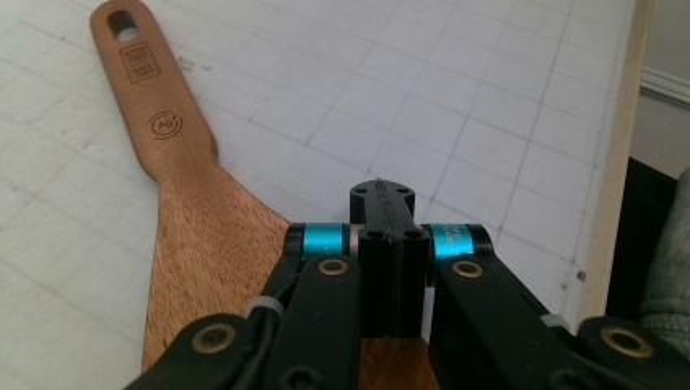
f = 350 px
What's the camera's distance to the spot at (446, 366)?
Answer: Estimated at 67 mm.
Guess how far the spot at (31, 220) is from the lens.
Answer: The spot at (31, 220) sits about 114 mm away.
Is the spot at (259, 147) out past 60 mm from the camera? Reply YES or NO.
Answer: YES
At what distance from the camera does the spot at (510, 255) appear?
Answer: I'd say 111 mm.
